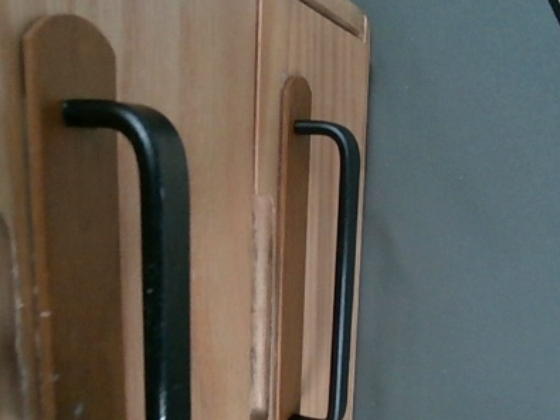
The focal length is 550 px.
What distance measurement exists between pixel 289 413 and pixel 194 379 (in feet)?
0.34

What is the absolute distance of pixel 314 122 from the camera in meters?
0.28

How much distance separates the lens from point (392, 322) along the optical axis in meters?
0.41

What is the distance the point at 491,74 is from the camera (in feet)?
1.18

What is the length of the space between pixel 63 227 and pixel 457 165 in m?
0.29

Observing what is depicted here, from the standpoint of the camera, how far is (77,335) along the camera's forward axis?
150 mm

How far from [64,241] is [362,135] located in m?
0.27

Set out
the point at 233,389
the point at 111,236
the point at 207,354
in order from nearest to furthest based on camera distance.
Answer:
the point at 111,236, the point at 207,354, the point at 233,389

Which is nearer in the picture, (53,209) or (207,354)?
(53,209)

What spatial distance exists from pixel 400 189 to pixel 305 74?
0.14 m

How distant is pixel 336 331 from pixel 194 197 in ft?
0.38

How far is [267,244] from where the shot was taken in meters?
0.27

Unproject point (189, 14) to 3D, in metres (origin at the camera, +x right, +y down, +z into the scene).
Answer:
(-0.032, -0.068, 0.198)

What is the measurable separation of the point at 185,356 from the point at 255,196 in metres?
0.12

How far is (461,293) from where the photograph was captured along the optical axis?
38.1 centimetres

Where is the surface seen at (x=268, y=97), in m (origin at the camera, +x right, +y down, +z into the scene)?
(-0.005, -0.051, 0.256)

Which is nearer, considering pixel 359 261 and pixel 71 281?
pixel 71 281

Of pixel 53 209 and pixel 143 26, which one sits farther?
pixel 143 26

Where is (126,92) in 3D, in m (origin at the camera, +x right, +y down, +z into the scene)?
(-0.046, -0.035, 0.169)

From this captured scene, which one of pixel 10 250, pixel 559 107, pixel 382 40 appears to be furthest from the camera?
pixel 382 40

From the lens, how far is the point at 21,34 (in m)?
0.14

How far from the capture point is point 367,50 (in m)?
0.39

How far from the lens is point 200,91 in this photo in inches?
8.15
